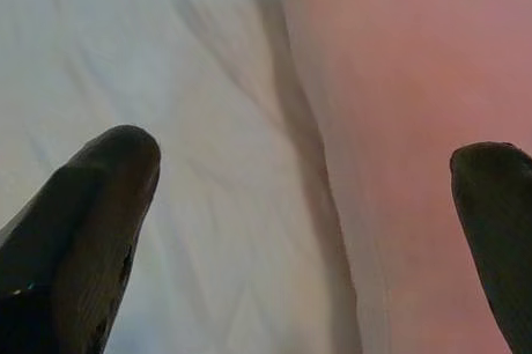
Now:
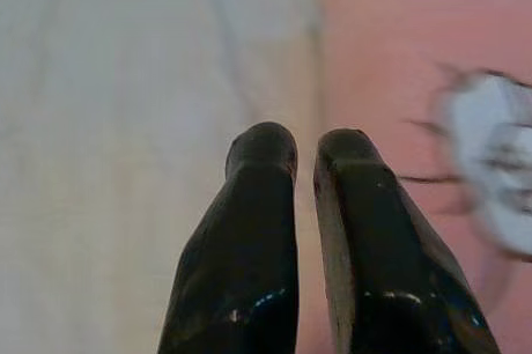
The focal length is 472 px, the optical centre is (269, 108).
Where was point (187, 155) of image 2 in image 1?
[186, 131]
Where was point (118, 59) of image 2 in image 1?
[51, 0]
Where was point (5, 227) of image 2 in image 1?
out of view
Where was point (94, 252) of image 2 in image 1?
hidden
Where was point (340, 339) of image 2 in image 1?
on the gripper
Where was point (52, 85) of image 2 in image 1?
out of view
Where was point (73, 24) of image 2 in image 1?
out of view
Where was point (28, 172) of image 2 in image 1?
out of view
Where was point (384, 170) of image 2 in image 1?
on the gripper
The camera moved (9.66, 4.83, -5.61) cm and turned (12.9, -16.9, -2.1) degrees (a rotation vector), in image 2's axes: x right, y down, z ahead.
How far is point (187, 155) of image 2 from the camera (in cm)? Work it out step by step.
In image 1: (186, 131)
Lens distortion: small
Corrected for the turn = (186, 131) rotated by (-12.9, 16.9, 2.1) degrees = (324, 240)
Shift in x = 324 - 187 = 137 px
Pixels from centre = 324 - 269 = 55 px
Depth = (focal length * move right - pixels from centre * move ahead) / shift = (472 * 9.66 - 55 * (-5.61)) / 137 = (4559.52 - (-308.55)) / 137 = 4868.07 / 137 = 35.5 cm
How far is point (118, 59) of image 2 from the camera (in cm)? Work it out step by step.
In image 1: (51, 0)
Lens distortion: small
Corrected for the turn = (51, 0) rotated by (-12.9, 16.9, 2.1) degrees = (209, 108)
Shift in x = 209 - 118 = 91 px
Pixels from centre = 209 - 269 = -60 px
Depth = (focal length * move right - pixels from centre * move ahead) / shift = (472 * 9.66 - (-60) * (-5.61)) / 91 = (4559.52 - 336.6) / 91 = 4222.92 / 91 = 46.4 cm
